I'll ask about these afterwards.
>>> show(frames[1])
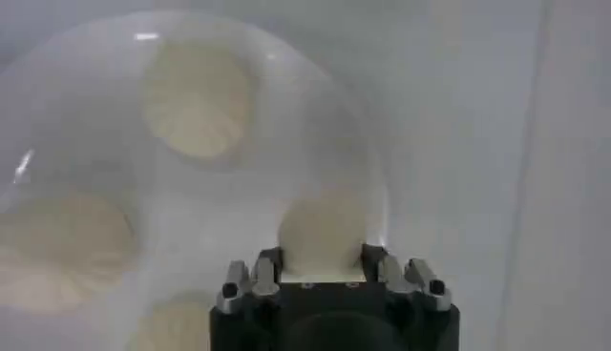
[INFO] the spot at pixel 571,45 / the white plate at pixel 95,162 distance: 19.3 inches
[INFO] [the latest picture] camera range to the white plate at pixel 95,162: 8.8 inches
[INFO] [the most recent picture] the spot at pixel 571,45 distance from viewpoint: 13.7 inches
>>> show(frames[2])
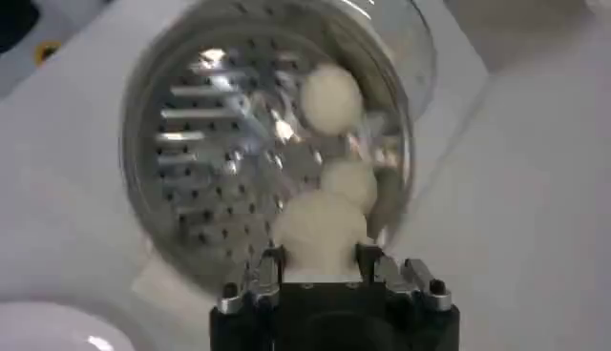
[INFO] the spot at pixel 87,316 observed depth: 15.1 inches
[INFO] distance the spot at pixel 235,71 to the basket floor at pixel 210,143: 3.3 inches
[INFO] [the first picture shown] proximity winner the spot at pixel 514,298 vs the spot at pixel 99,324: the spot at pixel 99,324
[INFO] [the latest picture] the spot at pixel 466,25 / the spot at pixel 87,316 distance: 37.2 inches
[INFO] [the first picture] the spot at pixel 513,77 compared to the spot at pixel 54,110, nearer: the spot at pixel 54,110
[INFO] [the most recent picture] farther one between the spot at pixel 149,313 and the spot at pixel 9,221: the spot at pixel 149,313
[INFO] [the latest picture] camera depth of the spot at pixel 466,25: 30.0 inches
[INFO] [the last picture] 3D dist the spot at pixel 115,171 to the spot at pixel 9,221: 5.0 inches
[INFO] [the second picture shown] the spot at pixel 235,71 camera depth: 13.4 inches
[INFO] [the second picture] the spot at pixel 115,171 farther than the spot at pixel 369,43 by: 3.6 inches
